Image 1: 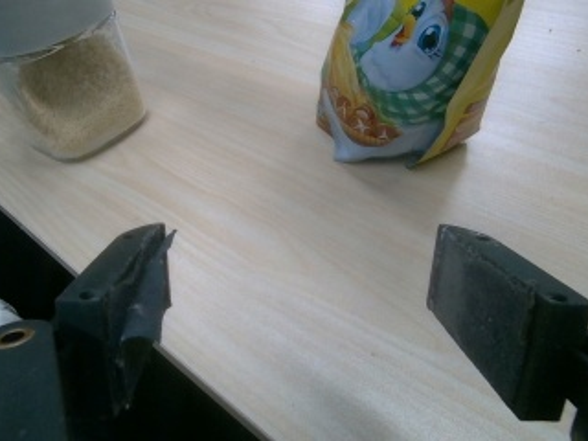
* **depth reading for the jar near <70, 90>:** 209 millimeters
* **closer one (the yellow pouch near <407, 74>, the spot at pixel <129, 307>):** The spot at pixel <129, 307>
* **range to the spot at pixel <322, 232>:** 196 millimeters
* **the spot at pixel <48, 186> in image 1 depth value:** 226 millimeters
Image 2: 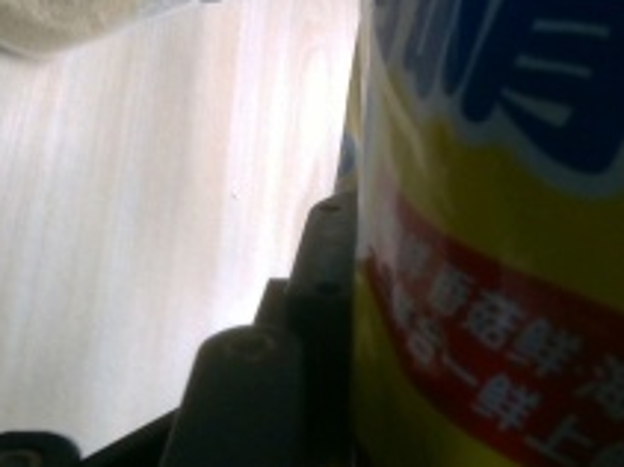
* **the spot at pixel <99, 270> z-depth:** 221 millimeters
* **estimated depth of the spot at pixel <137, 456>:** 77 millimeters
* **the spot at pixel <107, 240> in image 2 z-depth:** 225 millimeters
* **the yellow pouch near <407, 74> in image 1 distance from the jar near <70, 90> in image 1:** 174 millimeters
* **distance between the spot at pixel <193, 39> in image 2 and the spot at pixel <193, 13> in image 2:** 12 millimeters
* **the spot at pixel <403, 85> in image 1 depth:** 173 millimeters
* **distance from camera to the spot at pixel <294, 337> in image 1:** 162 millimeters
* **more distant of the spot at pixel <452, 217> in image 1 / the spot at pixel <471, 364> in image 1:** The spot at pixel <452, 217> in image 1
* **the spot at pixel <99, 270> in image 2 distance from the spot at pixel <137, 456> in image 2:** 153 millimeters
